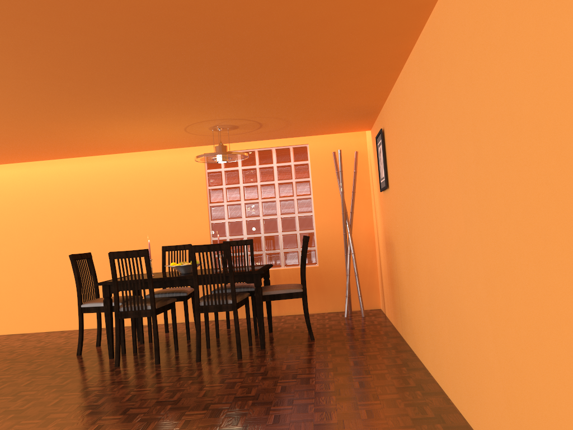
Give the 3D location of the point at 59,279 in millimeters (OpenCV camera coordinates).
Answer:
(-2379, 676, 5191)

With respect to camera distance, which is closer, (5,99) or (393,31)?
(393,31)

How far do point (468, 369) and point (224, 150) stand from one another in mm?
2584

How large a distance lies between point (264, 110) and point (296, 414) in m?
2.08

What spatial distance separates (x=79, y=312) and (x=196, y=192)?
1.71 m

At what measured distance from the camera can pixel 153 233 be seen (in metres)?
5.14

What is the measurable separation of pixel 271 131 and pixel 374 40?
202 cm

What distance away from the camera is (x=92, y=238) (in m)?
5.18

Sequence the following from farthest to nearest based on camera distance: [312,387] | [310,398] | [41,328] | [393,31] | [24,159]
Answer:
[41,328], [24,159], [312,387], [310,398], [393,31]

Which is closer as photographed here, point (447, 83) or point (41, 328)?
point (447, 83)

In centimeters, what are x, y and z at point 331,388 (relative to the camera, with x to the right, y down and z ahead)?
(24, 92, 262)

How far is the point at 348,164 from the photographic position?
5.02m

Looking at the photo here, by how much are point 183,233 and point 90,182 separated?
1.12m

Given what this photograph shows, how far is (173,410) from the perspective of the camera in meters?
2.47

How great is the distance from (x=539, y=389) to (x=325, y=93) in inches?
90.7

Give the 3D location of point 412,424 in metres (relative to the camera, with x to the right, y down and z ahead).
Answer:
(0.52, 0.87, 2.07)

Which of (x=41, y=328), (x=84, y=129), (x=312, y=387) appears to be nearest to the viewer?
(x=312, y=387)

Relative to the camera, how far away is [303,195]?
16.6 ft

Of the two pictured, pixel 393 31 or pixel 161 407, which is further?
pixel 161 407

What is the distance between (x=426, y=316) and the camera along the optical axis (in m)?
2.72

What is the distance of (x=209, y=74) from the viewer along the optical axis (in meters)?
2.65

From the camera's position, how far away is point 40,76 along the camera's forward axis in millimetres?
2481

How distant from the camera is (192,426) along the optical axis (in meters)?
2.25
